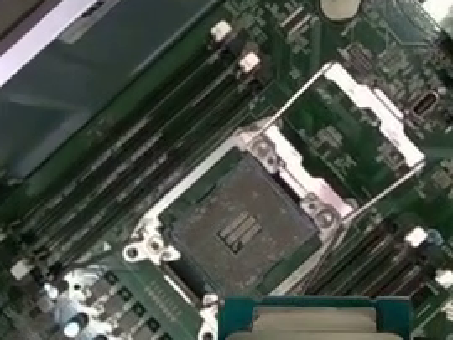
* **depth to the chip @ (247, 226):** 32.8 cm
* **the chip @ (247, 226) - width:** 5.7 cm
